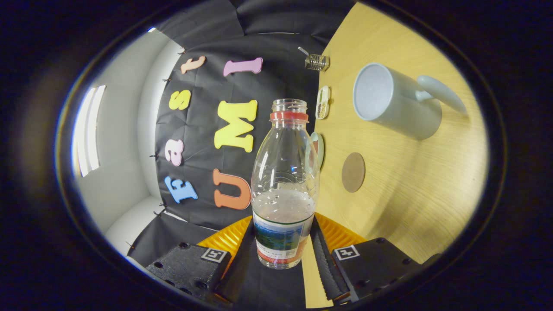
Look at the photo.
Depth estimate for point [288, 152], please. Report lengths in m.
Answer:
Point [288, 152] sits 0.096 meters from the camera.
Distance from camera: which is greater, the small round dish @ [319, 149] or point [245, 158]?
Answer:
Of the two, the small round dish @ [319, 149] and point [245, 158], the farther is point [245, 158].
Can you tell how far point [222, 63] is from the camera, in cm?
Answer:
Point [222, 63] appears at a camera distance of 75.5 centimeters.
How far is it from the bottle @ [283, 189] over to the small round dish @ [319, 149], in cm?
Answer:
Straight-line distance, the bottle @ [283, 189] to the small round dish @ [319, 149]: 46.1 centimeters.
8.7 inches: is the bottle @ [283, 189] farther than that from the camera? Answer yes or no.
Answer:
No.
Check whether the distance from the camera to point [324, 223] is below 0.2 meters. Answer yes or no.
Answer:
Yes.
